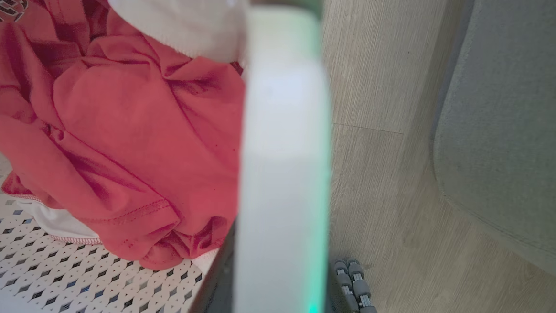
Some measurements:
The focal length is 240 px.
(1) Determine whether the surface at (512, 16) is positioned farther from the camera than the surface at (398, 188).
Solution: No
